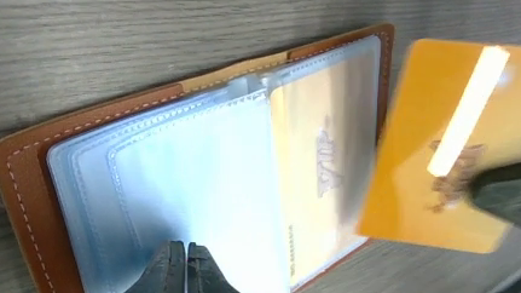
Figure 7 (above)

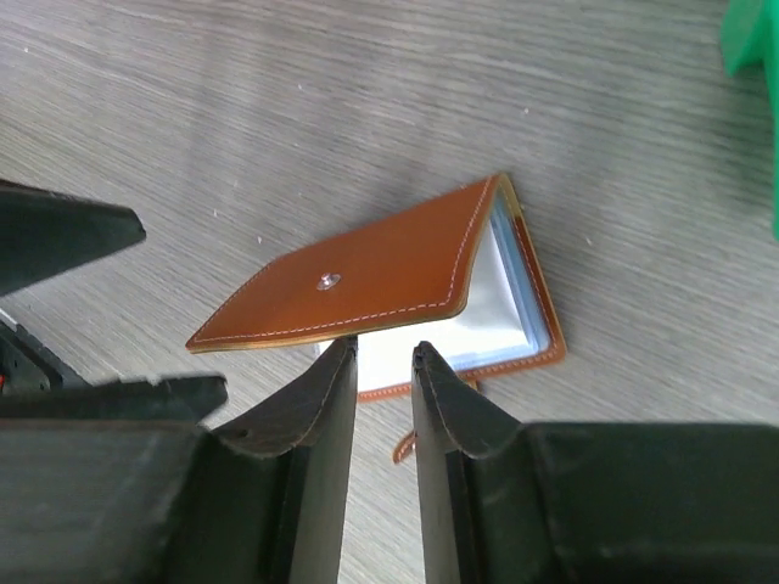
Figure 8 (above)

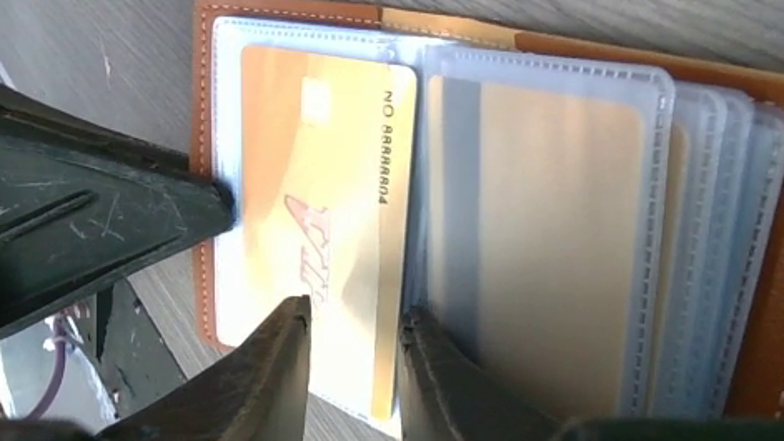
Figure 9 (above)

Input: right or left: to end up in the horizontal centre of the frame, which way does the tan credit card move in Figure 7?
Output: left
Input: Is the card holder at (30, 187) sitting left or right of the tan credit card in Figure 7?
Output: left
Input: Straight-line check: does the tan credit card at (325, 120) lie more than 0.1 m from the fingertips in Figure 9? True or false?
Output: False
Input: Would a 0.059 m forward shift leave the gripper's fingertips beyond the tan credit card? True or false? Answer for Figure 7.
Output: True
